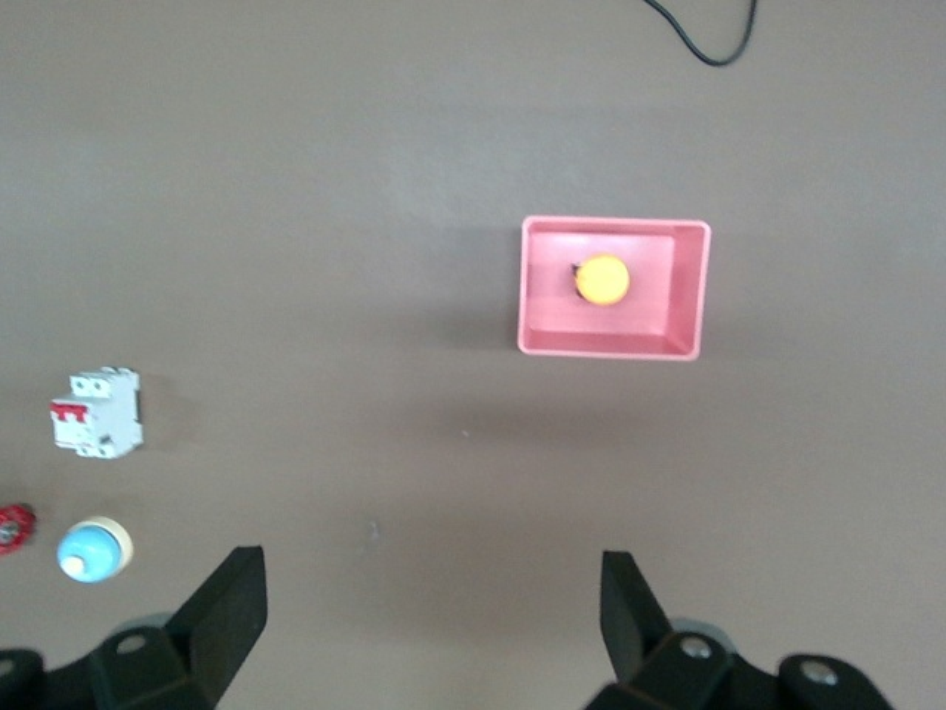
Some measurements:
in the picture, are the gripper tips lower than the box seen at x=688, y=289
Yes
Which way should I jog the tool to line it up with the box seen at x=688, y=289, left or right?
Right
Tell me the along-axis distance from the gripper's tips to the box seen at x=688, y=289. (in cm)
31.9cm
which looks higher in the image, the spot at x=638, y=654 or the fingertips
The fingertips
